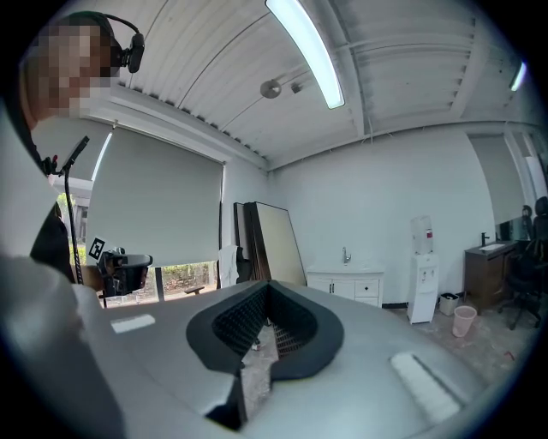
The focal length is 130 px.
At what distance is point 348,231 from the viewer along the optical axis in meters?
1.919

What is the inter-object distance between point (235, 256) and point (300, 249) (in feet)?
4.378

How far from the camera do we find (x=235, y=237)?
1.891 m

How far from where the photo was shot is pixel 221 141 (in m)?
1.839

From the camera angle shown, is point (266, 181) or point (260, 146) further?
point (266, 181)

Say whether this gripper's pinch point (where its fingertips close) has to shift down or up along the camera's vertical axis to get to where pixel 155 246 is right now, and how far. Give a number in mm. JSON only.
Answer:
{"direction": "down", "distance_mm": 309}

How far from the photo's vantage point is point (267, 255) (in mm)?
1658

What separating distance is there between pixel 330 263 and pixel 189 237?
2246 mm

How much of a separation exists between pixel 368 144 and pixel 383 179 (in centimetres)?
69.5

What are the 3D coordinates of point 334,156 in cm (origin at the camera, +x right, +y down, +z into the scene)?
(114.4, -113.0, 214.9)

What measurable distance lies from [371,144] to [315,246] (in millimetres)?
2080

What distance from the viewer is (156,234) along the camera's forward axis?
1279mm

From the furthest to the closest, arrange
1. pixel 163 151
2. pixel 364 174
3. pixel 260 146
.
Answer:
pixel 260 146 → pixel 364 174 → pixel 163 151

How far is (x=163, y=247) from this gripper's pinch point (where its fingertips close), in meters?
1.876

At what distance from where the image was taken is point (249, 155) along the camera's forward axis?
235.6 centimetres

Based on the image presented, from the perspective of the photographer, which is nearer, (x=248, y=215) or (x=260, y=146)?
(x=248, y=215)

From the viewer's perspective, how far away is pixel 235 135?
6.392ft

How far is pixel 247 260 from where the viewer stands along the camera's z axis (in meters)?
1.452

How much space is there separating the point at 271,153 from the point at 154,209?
227.2 cm

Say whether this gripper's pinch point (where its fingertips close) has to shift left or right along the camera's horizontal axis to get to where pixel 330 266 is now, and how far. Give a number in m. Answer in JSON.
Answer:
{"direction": "right", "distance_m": 0.871}

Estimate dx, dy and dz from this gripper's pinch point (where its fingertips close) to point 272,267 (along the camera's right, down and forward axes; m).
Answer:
(0.004, 0.611, 1.549)

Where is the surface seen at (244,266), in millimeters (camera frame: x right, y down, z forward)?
(-327, 563, 1412)

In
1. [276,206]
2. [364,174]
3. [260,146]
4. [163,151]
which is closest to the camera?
[163,151]

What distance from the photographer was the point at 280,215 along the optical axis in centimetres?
230.6

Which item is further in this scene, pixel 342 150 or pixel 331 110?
pixel 342 150

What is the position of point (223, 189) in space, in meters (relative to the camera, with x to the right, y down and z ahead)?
(-0.841, -0.467, 2.115)

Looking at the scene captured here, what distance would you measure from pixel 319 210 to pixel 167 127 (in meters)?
2.697
